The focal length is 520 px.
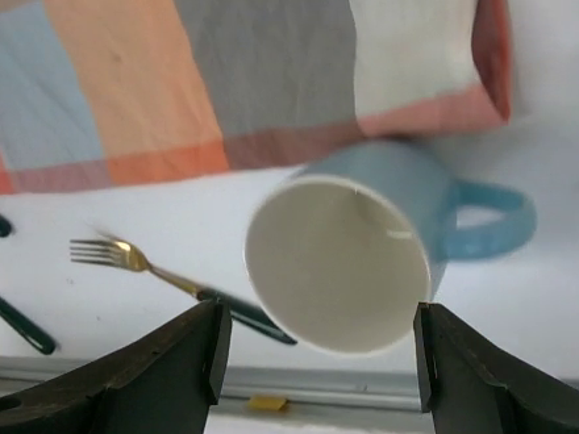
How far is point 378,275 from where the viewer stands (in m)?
0.25

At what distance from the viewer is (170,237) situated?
384mm

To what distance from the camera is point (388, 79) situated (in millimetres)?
256

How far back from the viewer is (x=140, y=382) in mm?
93

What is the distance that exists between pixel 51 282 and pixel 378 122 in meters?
0.34

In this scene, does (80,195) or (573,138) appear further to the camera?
(80,195)

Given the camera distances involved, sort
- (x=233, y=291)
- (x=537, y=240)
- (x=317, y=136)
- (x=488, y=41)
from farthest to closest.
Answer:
1. (x=233, y=291)
2. (x=317, y=136)
3. (x=537, y=240)
4. (x=488, y=41)

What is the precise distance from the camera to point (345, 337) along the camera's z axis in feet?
0.73

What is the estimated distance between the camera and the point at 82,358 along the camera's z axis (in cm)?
50.2

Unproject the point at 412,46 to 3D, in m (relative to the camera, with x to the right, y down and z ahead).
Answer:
(0.058, -0.080, 0.243)

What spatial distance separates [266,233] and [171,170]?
0.15 m

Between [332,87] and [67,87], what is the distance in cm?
19.3

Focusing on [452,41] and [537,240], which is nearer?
[452,41]

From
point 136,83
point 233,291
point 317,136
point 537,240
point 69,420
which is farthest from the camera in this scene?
point 233,291

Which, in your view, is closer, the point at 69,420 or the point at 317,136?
the point at 69,420

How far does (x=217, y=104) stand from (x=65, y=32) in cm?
11.5

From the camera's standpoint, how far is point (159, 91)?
1.076ft

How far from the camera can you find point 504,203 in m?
0.26

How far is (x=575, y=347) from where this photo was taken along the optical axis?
27.3cm

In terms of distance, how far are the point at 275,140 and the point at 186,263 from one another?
0.437 feet

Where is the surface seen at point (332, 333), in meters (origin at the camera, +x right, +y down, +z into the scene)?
(0.019, 0.051, 0.225)

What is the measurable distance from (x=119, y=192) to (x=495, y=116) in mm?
267

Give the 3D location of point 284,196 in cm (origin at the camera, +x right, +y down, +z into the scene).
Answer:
(-0.2, -0.8, 21.5)
